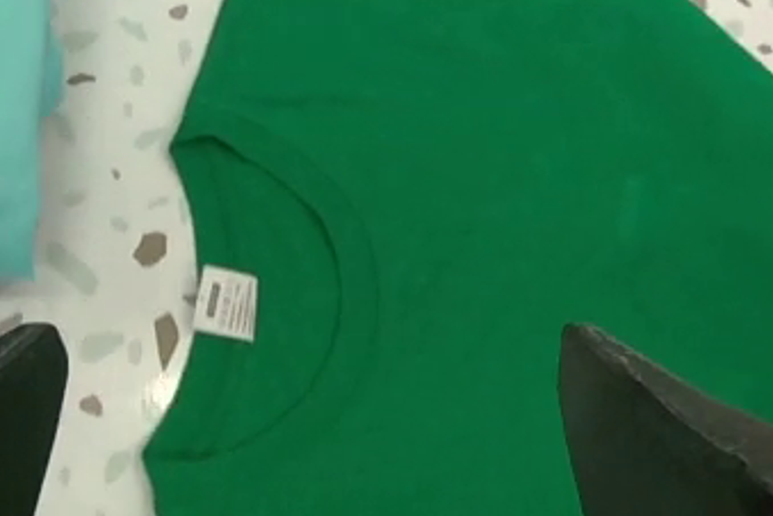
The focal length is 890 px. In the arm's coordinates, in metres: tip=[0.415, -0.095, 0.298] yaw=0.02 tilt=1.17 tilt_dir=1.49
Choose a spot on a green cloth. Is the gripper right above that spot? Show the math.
Green cloth: pixel (461, 149)
Where the gripper would land: (184, 437)
Gap right in the image ≈ 0.143 m
Gap up in the image ≈ 0.157 m
Image right, in the arm's axes = (cos(yaw), sin(yaw)) = (cos(0.02), sin(0.02)) = (1.000, 0.020)
Image up, in the arm's axes = (-sin(yaw), cos(yaw)) = (-0.020, 1.000)
Move = gap right × image right + gap up × image up = 0.143 × (1.000, 0.020) + 0.157 × (-0.020, 1.000) = (0.140, 0.160) m
Target = tip + move = (0.415, -0.095) + (0.140, 0.160) = (0.555, 0.065) m
Distance to move = √(0.140² + 0.160²) = 0.213 m
Lined up (within 0.02 m)? 0.213 ≥ 0.02, so no
